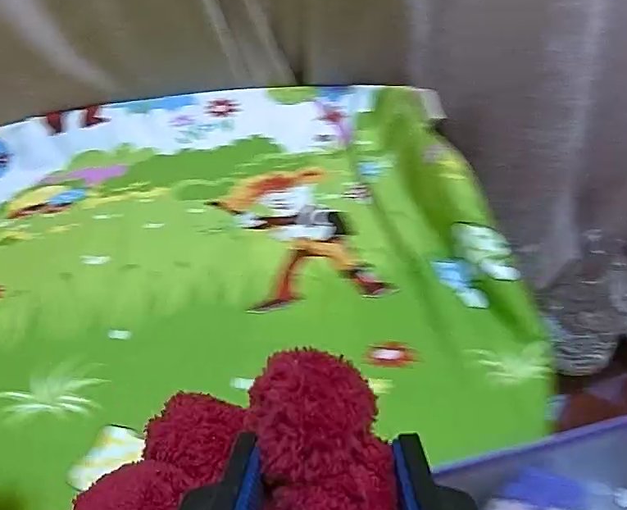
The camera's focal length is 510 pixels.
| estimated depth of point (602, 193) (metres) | 0.775 |
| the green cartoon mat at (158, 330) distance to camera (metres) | 0.392 |
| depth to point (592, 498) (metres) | 0.339 |
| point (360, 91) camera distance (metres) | 0.690 |
